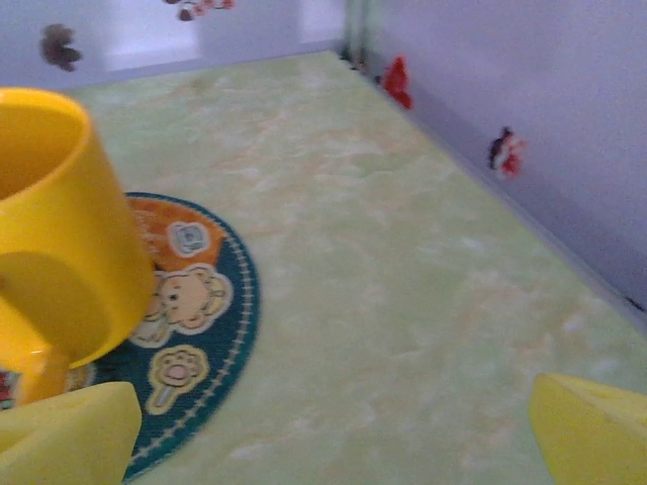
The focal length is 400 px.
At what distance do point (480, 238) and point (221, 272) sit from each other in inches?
6.37

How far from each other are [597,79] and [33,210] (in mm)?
323

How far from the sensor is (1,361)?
0.506ft

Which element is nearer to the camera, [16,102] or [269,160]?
[16,102]

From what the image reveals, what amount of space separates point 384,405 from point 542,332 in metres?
0.096

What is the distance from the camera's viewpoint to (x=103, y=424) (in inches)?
3.19

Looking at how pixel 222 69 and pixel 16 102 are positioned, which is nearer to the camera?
pixel 16 102

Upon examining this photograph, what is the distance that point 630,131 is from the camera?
0.253 metres

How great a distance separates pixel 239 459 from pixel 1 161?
0.160 meters

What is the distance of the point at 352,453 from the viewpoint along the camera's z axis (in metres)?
0.163

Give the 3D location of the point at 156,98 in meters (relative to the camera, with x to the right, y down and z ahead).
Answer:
(-0.155, -0.131, 0.355)

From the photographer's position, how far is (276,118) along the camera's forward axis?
1.115 feet

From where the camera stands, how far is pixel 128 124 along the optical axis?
0.324 meters

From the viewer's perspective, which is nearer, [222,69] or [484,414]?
[484,414]

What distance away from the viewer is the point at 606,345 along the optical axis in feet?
0.668

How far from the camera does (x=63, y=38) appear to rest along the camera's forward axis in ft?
1.195

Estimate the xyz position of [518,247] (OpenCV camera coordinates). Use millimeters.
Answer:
(122, 2, 249)

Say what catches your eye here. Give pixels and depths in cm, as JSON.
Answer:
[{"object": "yellow ceramic mug", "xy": [61, 222], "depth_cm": 12.7}]
